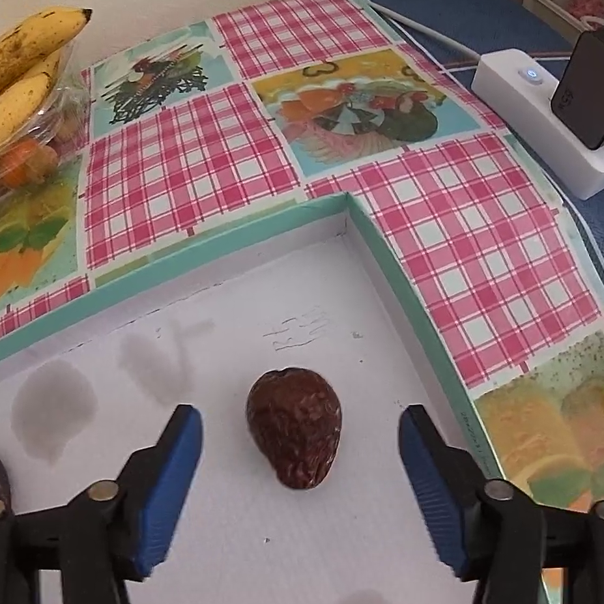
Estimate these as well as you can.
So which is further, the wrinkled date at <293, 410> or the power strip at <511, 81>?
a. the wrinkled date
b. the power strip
b
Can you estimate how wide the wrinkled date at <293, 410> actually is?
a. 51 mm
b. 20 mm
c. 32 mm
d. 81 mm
c
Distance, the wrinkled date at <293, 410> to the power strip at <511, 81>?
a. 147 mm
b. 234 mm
b
